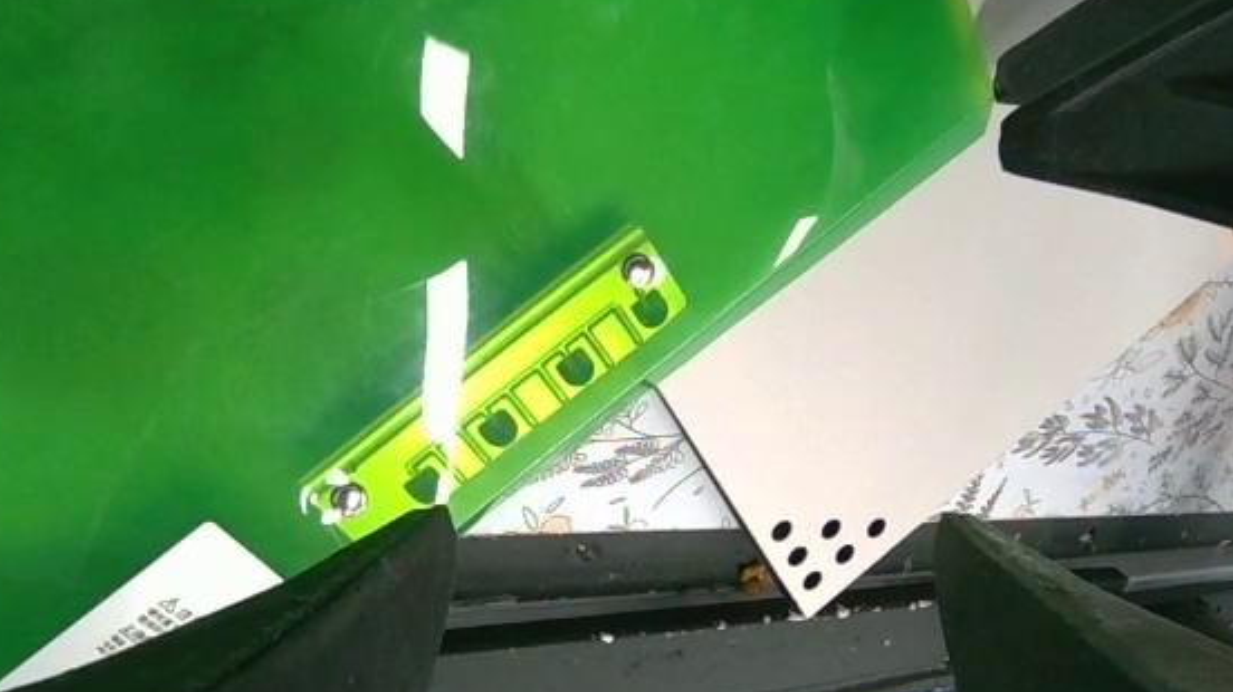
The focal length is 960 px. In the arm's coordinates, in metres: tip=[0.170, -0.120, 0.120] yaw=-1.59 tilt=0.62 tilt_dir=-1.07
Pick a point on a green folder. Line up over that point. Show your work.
Green folder: pixel (168, 97)
Spot straight below the gripper: (469, 288)
Offset right in the image ≈ -0.049 m
Offset up in the image ≈ 0.048 m
Image right, in the arm's axes = (cos(yaw), sin(yaw)) = (cos(-1.59), sin(-1.59)) = (-0.019, -1.000)
Image up, in the arm's axes = (-sin(yaw), cos(yaw)) = (1.000, -0.019)
Move = offset right × image right + offset up × image up = -0.049 × (-0.019, -1.000) + 0.048 × (1.000, -0.019) = (0.049, 0.048) m
Goal = tip + move = (0.170, -0.120) + (0.049, 0.048) = (0.219, -0.072) m
Length of the move = √(0.049² + 0.048²) = 0.069 m
Lined up before moving (within 0.02 m)? 0.069 ≥ 0.02, so no
